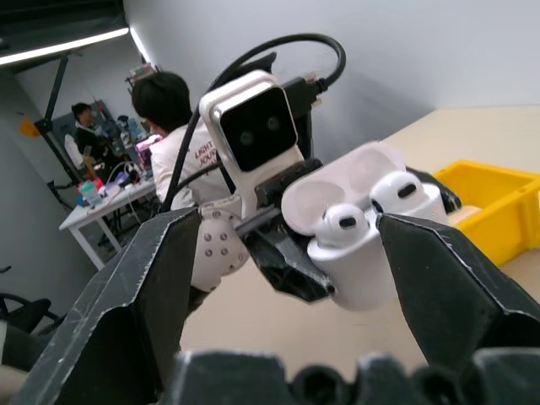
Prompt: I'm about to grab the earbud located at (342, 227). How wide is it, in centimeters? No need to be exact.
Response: 2 centimeters

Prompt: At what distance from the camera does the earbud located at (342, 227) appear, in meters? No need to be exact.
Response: It's 0.11 meters away.

